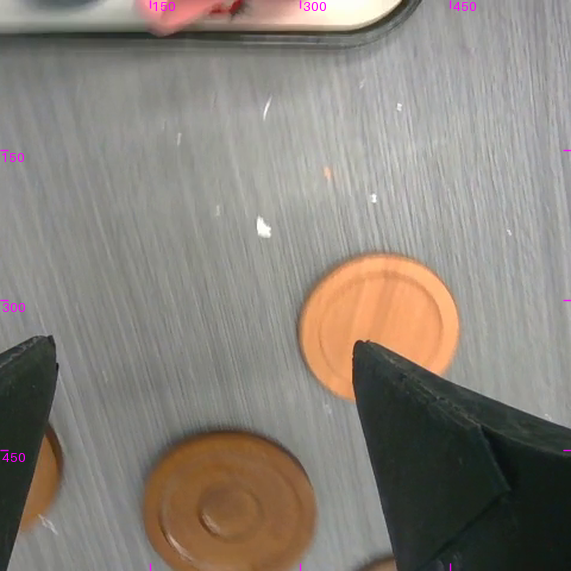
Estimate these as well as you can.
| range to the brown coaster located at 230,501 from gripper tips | 0.206 m |
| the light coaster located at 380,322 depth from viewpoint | 0.293 m |
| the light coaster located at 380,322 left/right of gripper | right |
